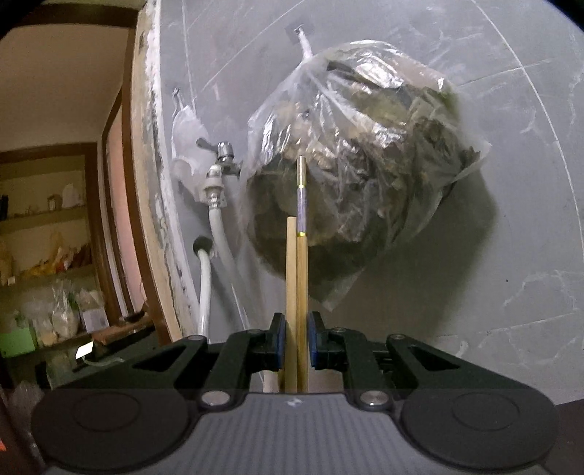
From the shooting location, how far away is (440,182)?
21.5 centimetres

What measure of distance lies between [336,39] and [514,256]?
404mm

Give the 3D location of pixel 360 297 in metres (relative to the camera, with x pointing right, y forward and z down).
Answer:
(0.097, 0.390, 0.068)

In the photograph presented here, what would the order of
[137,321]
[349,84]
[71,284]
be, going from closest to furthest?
[349,84] < [137,321] < [71,284]

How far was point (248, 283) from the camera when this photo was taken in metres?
0.54

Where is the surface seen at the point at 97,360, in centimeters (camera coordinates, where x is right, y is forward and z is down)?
(-60.8, 62.0, 33.7)

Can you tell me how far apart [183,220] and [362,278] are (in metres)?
0.38

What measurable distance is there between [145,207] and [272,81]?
0.36m

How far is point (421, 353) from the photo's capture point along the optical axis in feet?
0.25

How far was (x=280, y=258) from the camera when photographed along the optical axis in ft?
0.84

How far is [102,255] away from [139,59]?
1195mm

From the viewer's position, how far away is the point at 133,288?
49.25 inches

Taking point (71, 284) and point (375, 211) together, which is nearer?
point (375, 211)

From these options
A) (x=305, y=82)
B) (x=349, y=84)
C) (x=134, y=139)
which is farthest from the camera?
(x=134, y=139)

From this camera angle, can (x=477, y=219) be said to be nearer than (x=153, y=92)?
Yes

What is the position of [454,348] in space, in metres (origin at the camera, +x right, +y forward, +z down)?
(0.216, 0.304, 0.132)

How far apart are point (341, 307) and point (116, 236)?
55.63 inches

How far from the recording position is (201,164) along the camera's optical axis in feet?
1.42

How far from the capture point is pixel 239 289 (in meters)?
0.43

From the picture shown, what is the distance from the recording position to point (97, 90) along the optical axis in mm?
1005

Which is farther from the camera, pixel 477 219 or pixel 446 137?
pixel 477 219

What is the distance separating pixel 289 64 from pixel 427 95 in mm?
311

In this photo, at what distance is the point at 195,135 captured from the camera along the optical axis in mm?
465
